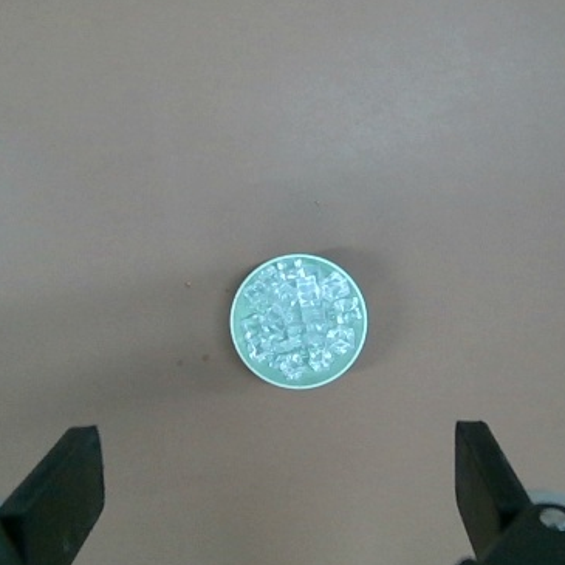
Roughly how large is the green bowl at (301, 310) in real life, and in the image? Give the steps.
Physical size ≈ 13.5 cm
Opposite edges: (231, 321), (367, 321)
Size in the image = 367 − 231 = 136 px
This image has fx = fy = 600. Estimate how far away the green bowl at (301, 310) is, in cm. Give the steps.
Depth = focal length × physical size / size in the image = 600 × 13.5 / 136 = 59.6 cm
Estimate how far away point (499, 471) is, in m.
0.12
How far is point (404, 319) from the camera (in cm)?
64.2
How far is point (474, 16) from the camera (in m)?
0.62
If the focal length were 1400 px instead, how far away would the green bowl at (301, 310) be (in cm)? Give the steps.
Depth = focal length × physical size / size in the image = 1400 × 13.5 / 136 = 139.0 cm
